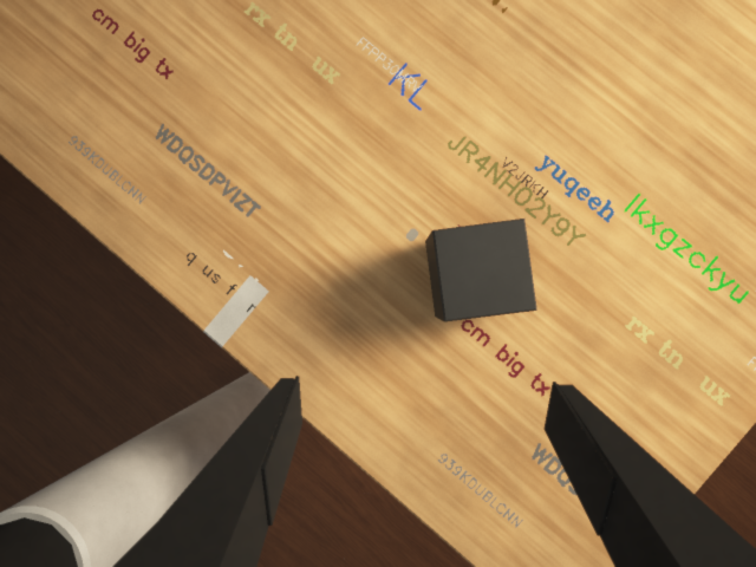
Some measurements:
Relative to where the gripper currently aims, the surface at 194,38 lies 157 millimetres to the left and 130 millimetres up.
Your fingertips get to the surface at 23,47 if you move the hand 289 millimetres to the left, 125 millimetres up and 256 millimetres forward.
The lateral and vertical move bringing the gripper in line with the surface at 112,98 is 218 millimetres to the left and 89 millimetres up.
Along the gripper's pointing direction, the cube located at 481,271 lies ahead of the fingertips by 139 millimetres.
